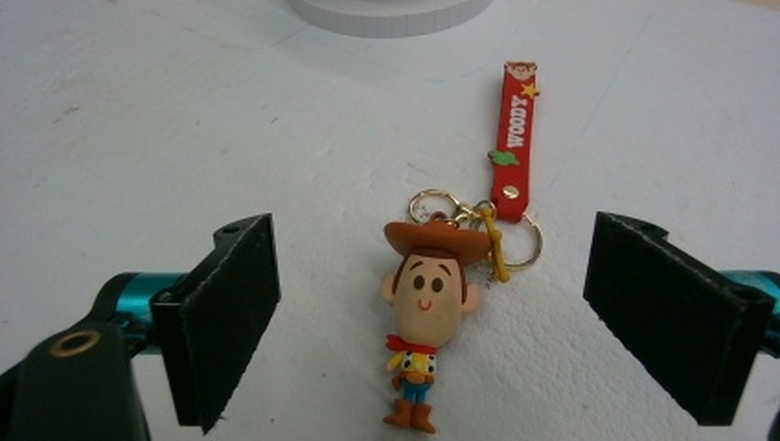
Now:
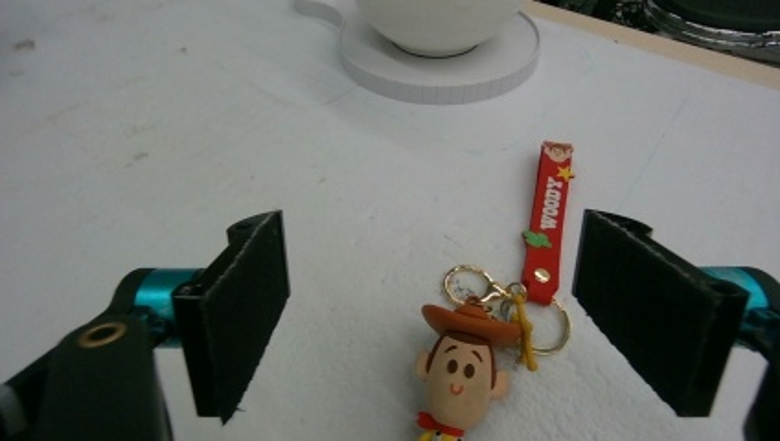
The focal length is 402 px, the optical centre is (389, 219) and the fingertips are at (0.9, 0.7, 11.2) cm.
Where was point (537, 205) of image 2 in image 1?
[502, 124]
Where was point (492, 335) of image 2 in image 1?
[459, 248]
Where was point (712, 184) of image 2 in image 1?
[680, 95]
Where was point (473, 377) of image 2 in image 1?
[442, 291]
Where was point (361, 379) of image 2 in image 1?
[326, 311]
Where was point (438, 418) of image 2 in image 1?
[408, 337]
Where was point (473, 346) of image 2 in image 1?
[440, 260]
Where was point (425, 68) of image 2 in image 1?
[379, 1]
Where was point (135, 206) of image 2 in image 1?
[67, 162]
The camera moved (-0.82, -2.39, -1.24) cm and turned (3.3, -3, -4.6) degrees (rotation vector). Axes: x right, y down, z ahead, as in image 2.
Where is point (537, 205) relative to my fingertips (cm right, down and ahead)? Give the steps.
Same point in image 1: (502, 124)
Lens distortion: small
With the camera's turn undone = (502, 124) rotated by (-3.3, 3, 4.6) degrees = (530, 157)
Disparity in y = 157 - 205 = -48 px
Pixels from centre = 157 - 219 = -62 px
Depth = (focal length * move down - pixels from centre * move ahead) / disparity = (402 * (-2.39) - (-62) * (-1.24)) / (-48) = (-960.78 - 76.88) / (-48) = -1037.66 / (-48) = 21.6 cm
Right of the camera = (x - centre x) * depth / focal length = (537 - 389) * 21.6 / 402 = 8.0 cm
Down from the camera = (y - centre y) * depth / focal length = (205 - 219) * 21.6 / 402 = -0.8 cm
From the fingertips = (right, down, depth) - fingertips = (8.0, -0.8, 21.6) - (0.9, 0.7, 11.2) = (7.1, -1.5, 10.4) cm
Between the fingers? no
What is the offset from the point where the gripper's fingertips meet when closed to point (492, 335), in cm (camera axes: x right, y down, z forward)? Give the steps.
Same point in image 1: (459, 248)
Lens distortion: small
With the camera's turn undone = (459, 248) rotated by (-3.3, 3, 4.6) degrees = (478, 278)
Disparity in y = 278 - 335 = -57 px
Pixels from centre = 278 - 219 = 59 px
Depth = (focal length * move down - pixels from centre * move ahead) / disparity = (402 * (-2.39) - 59 * (-1.24)) / (-57) = (-960.78 - (-73.16)) / (-57) = -887.62 / (-57) = 15.6 cm
Right of the camera = (x - centre x) * depth / focal length = (492 - 389) * 15.6 / 402 = 4.0 cm
Down from the camera = (y - centre y) * depth / focal length = (335 - 219) * 15.6 / 402 = 4.5 cm
From the fingertips = (right, down, depth) - fingertips = (4.0, 4.5, 15.6) - (0.9, 0.7, 11.2) = (3.1, 3.8, 4.4) cm
Between the fingers? no
